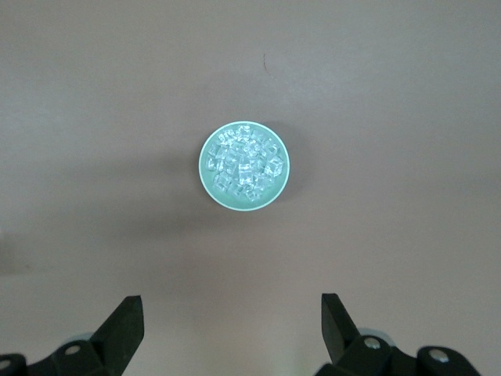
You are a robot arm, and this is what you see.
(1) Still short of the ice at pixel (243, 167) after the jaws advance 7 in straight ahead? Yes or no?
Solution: yes
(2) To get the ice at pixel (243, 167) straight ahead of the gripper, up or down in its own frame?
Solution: up
